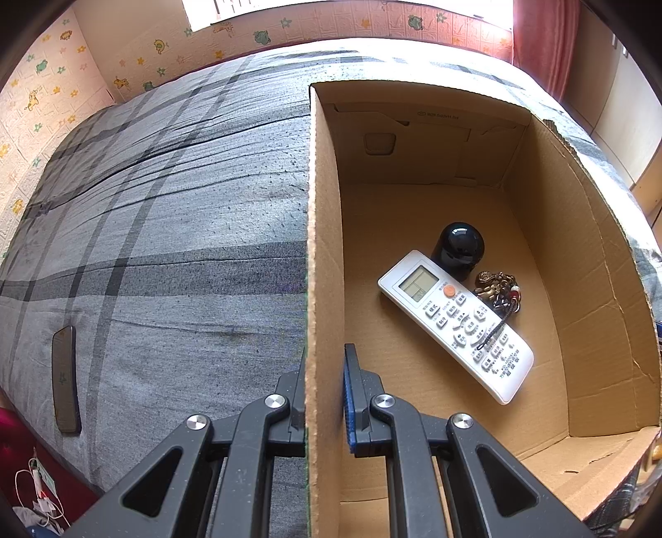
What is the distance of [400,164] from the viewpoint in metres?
0.22

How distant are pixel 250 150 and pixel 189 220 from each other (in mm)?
136

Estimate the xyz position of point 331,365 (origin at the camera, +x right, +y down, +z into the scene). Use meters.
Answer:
(0.002, 0.028, 0.086)

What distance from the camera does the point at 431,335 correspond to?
16.4cm

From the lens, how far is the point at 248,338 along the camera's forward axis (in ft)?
0.64

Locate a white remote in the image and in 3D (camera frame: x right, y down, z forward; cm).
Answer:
[453, 323], at (8.9, 2.6, 16.1)

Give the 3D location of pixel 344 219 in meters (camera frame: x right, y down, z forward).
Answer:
(0.017, -0.061, 0.228)

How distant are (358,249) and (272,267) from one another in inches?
3.04

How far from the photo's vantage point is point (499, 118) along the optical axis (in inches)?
6.23

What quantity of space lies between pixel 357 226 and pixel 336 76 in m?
0.43

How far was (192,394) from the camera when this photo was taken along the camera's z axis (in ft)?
0.58

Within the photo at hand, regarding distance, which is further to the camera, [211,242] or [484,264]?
[211,242]

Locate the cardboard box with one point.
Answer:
(588,265)

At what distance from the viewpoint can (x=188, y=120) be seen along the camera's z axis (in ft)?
1.36

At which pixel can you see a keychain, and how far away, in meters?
(499, 290), 0.176 meters

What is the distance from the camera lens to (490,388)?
13.4cm

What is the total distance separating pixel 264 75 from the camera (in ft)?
1.50

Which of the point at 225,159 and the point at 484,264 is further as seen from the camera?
the point at 225,159

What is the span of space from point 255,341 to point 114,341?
7.09 inches

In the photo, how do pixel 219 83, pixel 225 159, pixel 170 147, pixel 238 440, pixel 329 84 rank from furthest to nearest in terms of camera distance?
pixel 219 83
pixel 170 147
pixel 225 159
pixel 329 84
pixel 238 440
